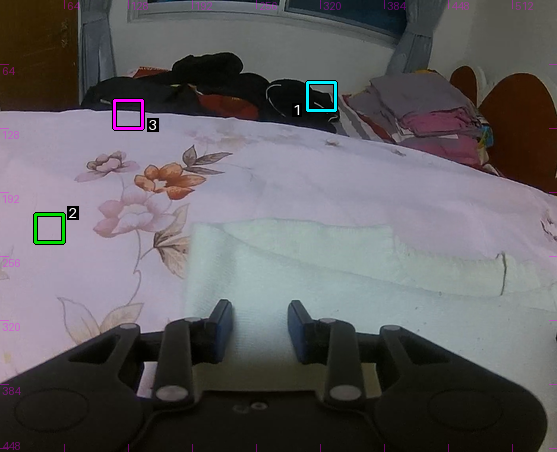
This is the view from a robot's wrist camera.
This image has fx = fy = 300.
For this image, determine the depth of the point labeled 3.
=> ~0.335 m
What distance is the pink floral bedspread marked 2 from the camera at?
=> ~0.172 m
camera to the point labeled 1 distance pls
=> ~1.127 m
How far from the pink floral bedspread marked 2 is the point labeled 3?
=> ~0.223 m
